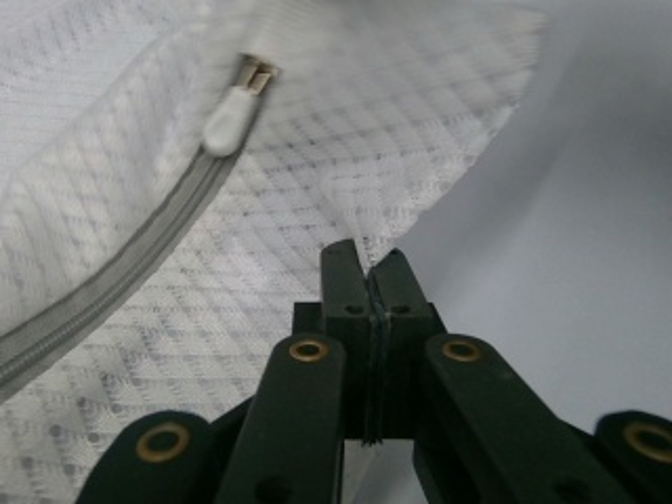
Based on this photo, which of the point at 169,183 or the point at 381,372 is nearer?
the point at 381,372

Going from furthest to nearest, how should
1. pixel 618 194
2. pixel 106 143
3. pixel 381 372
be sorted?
pixel 618 194
pixel 106 143
pixel 381 372

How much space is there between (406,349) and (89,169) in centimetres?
8.5

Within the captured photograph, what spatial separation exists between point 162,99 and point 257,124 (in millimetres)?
27

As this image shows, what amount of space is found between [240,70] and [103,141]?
42 millimetres

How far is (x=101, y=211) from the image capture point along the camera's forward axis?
10.5cm

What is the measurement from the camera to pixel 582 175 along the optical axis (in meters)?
0.14

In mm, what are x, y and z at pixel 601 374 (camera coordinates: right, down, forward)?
(60, 28, 105)

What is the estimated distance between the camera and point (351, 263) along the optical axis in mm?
92

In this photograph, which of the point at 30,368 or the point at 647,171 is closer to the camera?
the point at 30,368

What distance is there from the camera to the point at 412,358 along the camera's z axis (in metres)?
0.08

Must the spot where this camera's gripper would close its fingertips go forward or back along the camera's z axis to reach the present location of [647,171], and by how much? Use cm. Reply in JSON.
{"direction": "forward", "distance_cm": 2.3}

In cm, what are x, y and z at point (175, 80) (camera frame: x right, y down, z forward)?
(-4.6, -4.9, 12.7)

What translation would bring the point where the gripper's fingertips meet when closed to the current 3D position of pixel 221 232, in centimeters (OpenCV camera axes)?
(-3.3, -1.3, 0.1)

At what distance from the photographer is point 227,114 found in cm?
12.4

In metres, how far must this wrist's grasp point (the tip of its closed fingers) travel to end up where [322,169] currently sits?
0.03

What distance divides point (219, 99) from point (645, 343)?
125mm

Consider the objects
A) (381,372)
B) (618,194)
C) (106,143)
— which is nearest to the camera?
(381,372)

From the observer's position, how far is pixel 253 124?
0.426 ft

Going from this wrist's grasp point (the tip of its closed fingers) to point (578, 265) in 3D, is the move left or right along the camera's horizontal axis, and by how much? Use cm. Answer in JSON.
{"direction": "right", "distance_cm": 5.8}

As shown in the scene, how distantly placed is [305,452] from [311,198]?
76 mm

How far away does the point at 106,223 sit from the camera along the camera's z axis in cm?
10.4

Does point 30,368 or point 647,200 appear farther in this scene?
point 647,200

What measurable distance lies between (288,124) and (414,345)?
76 millimetres

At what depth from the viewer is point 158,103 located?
0.407ft

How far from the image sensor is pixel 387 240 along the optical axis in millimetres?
94

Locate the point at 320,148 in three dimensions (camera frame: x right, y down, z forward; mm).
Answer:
(-4, -28, 124)
